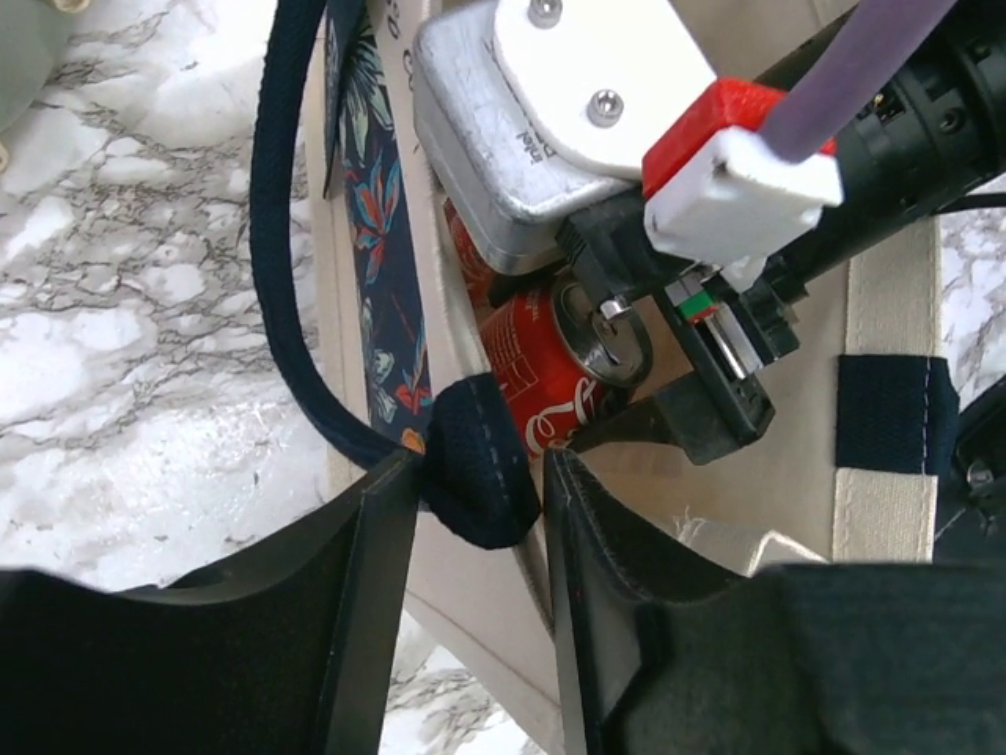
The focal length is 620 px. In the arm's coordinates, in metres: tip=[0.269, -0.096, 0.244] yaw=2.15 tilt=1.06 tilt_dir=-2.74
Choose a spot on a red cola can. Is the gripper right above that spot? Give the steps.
Red cola can: pixel (560, 360)
Going straight down, the gripper lands at: (479, 462)
Offset right in the image: about 0.049 m
Offset up in the image: about 0.041 m
Image right, in the arm's axes = (cos(yaw), sin(yaw)) = (cos(2.15), sin(2.15)) = (-0.547, 0.837)
Image up, in the arm's axes = (-sin(yaw), cos(yaw)) = (-0.837, -0.547)
Move = offset right * image right + offset up * image up = 0.049 * (-0.547, 0.837) + 0.041 * (-0.837, -0.547) = (-0.061, 0.019) m
Target = tip + move = (0.269, -0.096) + (-0.061, 0.019) = (0.208, -0.077) m
Distance to move = sqrt((-0.061)^2 + 0.019^2) = 0.064 m
Lined up (within 0.02 m)? 0.064 >= 0.02, so no
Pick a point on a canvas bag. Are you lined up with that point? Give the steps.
Canvas bag: pixel (774, 502)
Going straight down, the gripper lands at: (479, 462)
Offset right in the image: about 0.125 m
Offset up in the image: about -0.013 m
Image right, in the arm's axes = (cos(yaw), sin(yaw)) = (cos(2.15), sin(2.15)) = (-0.547, 0.837)
Image up, in the arm's axes = (-sin(yaw), cos(yaw)) = (-0.837, -0.547)
Move = offset right * image right + offset up * image up = 0.125 * (-0.547, 0.837) + (-0.013) * (-0.837, -0.547) = (-0.057, 0.112) m
Target = tip + move = (0.269, -0.096) + (-0.057, 0.112) = (0.212, 0.016) m
Distance to move = sqrt((-0.057)^2 + 0.112^2) = 0.126 m
Lined up (within 0.02 m)? 0.126 >= 0.02, so no
